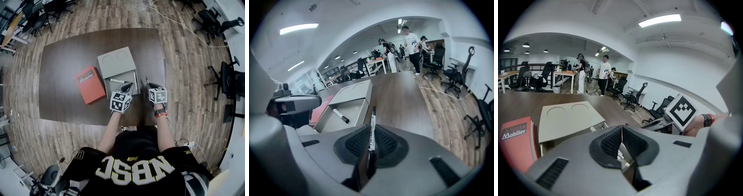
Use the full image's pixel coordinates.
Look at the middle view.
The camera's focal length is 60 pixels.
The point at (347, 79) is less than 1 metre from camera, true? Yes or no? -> no
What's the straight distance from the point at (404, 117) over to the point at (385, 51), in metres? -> It's about 2.15 metres.
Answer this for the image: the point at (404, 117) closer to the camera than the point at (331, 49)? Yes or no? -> yes
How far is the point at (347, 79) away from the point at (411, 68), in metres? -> roughly 3.00 metres
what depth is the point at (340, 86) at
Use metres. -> It's 0.63 metres away.
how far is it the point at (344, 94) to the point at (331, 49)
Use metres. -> 3.66 metres or so.
